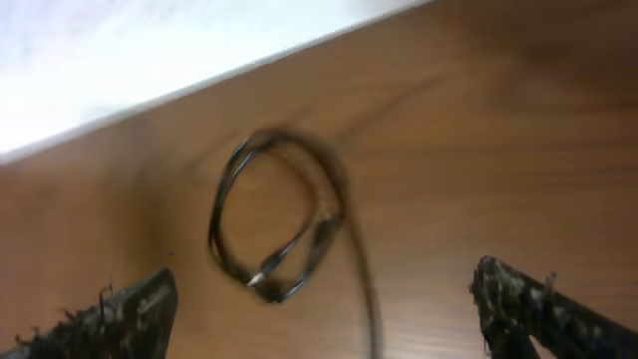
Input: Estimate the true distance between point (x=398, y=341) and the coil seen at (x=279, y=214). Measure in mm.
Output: approximately 148 mm
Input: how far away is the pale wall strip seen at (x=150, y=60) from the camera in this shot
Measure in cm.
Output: approximately 33.4 cm
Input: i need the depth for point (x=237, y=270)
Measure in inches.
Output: approximately 13.0 in
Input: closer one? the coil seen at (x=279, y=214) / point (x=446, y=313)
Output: point (x=446, y=313)
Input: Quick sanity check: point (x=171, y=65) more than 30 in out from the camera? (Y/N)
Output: N
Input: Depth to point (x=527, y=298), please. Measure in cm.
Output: approximately 7.6 cm
